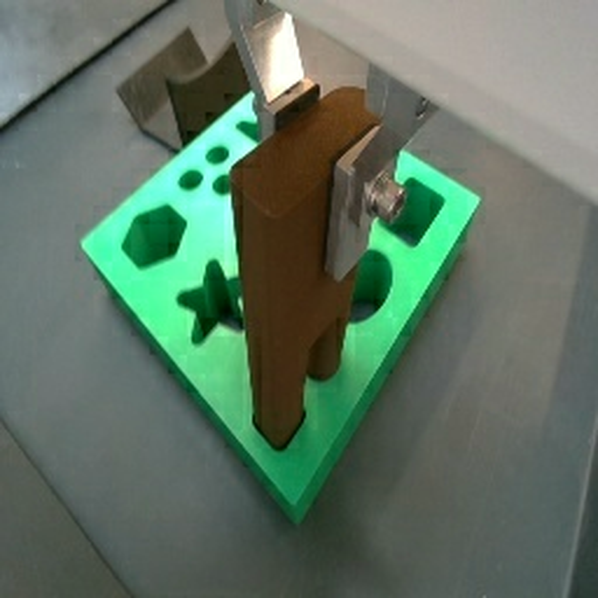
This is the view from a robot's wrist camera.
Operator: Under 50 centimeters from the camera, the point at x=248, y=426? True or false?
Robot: true
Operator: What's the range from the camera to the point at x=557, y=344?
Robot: approx. 28.8 centimeters
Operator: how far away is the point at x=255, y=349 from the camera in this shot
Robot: approx. 16.2 centimeters
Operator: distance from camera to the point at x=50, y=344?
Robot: approx. 30.6 centimeters
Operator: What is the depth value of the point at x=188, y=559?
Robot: approx. 23.2 centimeters
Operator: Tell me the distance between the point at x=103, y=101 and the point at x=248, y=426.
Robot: approx. 40.7 centimeters
